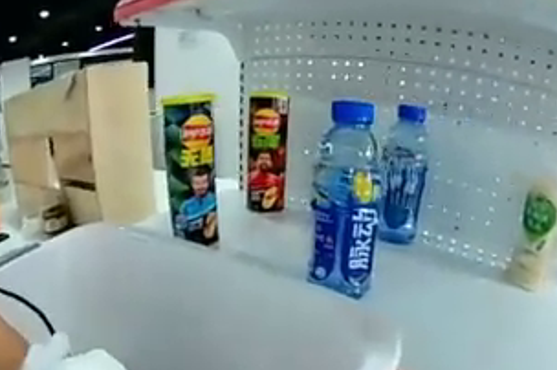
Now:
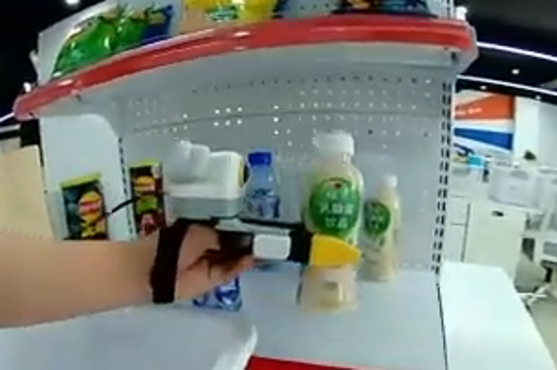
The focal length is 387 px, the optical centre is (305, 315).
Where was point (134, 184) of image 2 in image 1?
[254, 116]
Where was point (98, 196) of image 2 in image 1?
[207, 122]
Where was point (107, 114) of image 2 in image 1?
[230, 34]
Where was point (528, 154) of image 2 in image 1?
out of view
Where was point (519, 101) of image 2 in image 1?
out of view
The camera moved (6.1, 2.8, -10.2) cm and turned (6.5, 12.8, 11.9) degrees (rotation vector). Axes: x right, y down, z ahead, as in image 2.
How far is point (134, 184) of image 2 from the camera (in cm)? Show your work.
Match in image 1: (254, 116)
Lens distortion: too large to triangulate
Estimated depth ≈ 64.6 cm
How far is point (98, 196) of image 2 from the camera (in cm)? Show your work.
Match in image 1: (207, 122)
Lens distortion: too large to triangulate
Estimated depth ≈ 50.9 cm
